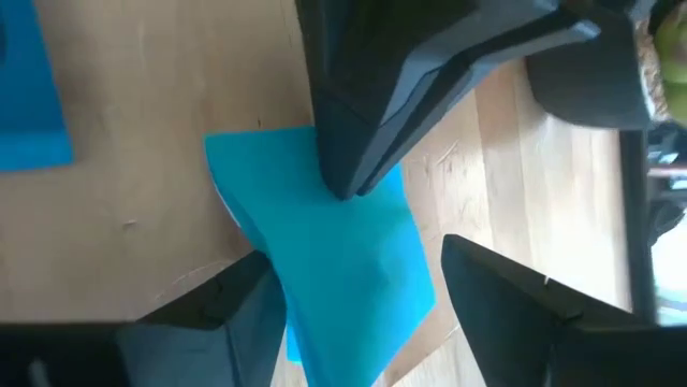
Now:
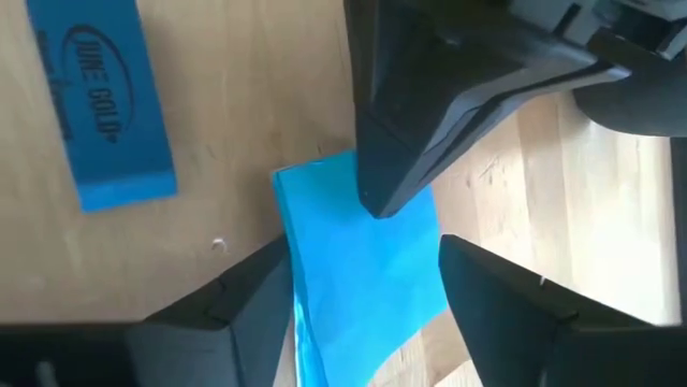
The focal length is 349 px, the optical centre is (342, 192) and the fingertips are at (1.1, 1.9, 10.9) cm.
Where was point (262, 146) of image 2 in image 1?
[189, 114]
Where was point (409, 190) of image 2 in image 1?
[372, 168]
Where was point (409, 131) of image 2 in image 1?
[362, 100]
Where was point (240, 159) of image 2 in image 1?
[162, 128]
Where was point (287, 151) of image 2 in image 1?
[220, 120]
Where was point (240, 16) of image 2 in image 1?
out of view
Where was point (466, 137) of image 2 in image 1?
[436, 103]
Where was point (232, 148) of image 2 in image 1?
[152, 109]
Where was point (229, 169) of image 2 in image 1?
[147, 133]
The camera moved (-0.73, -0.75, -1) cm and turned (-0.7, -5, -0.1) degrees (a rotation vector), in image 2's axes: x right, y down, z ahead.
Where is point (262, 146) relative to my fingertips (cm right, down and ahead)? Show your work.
Same point in image 1: (189, 114)
Lens distortion: small
Without the rotation = (189, 114) rotated by (0.7, 5, 0.1) degrees = (224, 112)
Shift in x = 224 − 262 = -38 px
Pixels from centre = 224 − 342 = -118 px
Depth = (focal length × move right − pixels from centre × move ahead) / shift = (349 × (-0.73) − (-118) × (-1)) / (-38) = (-254.77 − 118) / (-38) = -372.77 / (-38) = 9.8 cm
Right of the camera = (x − centre x) × depth / focal length = (262 − 342) × 9.8 / 349 = -2.2 cm
Down from the camera = (y − centre y) × depth / focal length = (146 − 192) × 9.8 / 349 = -1.3 cm
Offset = (right, down, depth) − fingertips = (-2.2, -1.3, 9.8) − (1.1, 1.9, 10.9) = (-3.3, -3.2, -1.1) cm
Would the fingertips close on that exact spot? no
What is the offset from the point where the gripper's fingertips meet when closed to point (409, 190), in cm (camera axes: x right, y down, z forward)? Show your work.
Same point in image 1: (372, 168)
Lens distortion: small
Without the rotation = (372, 168) rotated by (0.7, 5, 0.1) degrees = (403, 163)
Shift in y = 163 − 190 = -27 px
Pixels from centre = 163 − 192 = -29 px
Depth = (focal length × move down − pixels from centre × move ahead) / shift = (349 × (-0.75) − (-29) × (-1)) / (-27) = (-261.75 − 29) / (-27) = -290.75 / (-27) = 10.8 cm
Right of the camera = (x − centre x) × depth / focal length = (409 − 342) × 10.8 / 349 = 2.1 cm
Down from the camera = (y − centre y) × depth / focal length = (190 − 192) × 10.8 / 349 = -0.1 cm
Offset = (right, down, depth) − fingertips = (2.1, -0.1, 10.8) − (1.1, 1.9, 10.9) = (1.0, -2.0, -0.1) cm
Would the fingertips close on that exact spot? no
